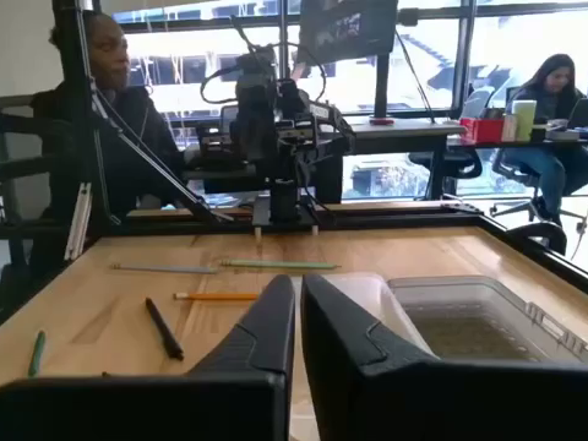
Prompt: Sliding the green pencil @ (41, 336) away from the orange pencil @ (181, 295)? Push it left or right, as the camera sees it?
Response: left

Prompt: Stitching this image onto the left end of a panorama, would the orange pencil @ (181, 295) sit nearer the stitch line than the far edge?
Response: no

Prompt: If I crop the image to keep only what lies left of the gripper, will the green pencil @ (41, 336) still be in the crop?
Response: yes

